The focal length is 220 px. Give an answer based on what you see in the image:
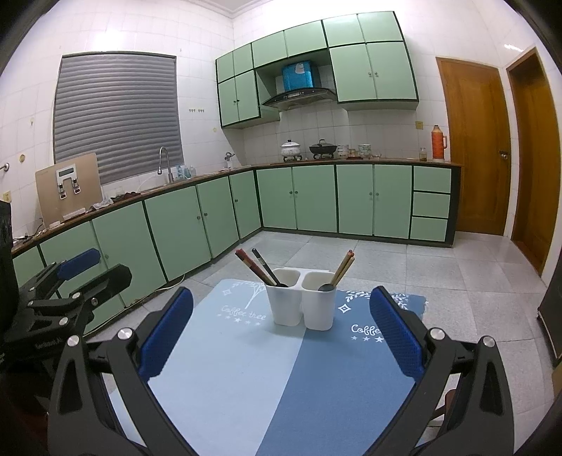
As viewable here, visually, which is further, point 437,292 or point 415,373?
point 437,292

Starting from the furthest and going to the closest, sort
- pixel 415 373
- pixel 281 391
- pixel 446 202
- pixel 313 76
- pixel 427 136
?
pixel 313 76
pixel 427 136
pixel 446 202
pixel 281 391
pixel 415 373

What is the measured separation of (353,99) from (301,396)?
7.056 ft

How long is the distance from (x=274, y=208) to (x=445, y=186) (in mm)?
1831

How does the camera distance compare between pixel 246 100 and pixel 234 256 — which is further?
pixel 246 100

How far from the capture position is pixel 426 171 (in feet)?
4.961

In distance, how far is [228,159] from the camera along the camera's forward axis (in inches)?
102.47

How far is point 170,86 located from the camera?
1.774 meters

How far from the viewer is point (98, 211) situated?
1018 mm

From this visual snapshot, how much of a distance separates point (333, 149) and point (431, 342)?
7.606ft

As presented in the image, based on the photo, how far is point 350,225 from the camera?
81.83 inches

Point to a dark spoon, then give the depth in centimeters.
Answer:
(325,287), 40.2 centimeters

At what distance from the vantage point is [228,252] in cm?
213.1

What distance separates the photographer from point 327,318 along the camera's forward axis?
1.425 feet

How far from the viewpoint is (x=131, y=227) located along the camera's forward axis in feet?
4.106

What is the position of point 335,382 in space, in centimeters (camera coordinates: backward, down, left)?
(-31.4, 28.2, -9.7)

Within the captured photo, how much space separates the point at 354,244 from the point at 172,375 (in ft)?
6.303

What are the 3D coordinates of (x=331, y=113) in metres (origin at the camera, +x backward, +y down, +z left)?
(-2.233, -1.367, -0.577)
